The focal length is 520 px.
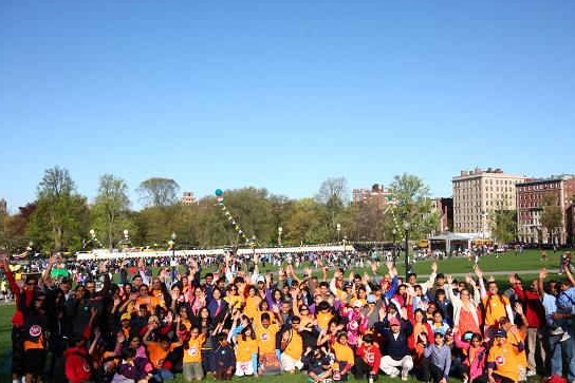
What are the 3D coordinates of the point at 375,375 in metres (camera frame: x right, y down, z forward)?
(1.62, 3.38, 9.55)

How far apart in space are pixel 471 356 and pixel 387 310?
5.79 feet

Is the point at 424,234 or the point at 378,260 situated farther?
the point at 424,234

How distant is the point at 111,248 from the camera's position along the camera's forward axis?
74.3 m

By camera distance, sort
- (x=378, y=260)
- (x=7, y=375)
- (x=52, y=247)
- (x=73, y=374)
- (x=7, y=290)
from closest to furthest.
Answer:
(x=73, y=374)
(x=7, y=375)
(x=7, y=290)
(x=378, y=260)
(x=52, y=247)

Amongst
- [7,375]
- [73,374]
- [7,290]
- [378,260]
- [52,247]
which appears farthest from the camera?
[52,247]

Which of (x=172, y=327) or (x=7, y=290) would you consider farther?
(x=7, y=290)

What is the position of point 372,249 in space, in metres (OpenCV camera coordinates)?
(12.41, 8.49, 75.86)

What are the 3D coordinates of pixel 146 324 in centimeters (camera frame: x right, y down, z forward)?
(-285, 270, 1067)

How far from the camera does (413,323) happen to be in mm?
10192

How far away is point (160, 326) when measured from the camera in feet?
34.8

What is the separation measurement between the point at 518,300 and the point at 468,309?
1.10 m

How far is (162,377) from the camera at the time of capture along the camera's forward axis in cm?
1011

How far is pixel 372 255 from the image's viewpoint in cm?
6016

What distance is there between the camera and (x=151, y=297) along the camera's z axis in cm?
1257

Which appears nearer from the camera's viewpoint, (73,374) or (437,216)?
(73,374)

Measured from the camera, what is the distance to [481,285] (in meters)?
10.3

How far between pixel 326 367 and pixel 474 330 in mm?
2862

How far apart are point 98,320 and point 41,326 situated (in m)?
1.30

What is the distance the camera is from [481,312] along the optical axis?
33.7 ft

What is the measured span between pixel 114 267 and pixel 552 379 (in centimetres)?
4500

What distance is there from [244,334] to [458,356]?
164 inches

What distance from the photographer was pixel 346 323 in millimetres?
10740
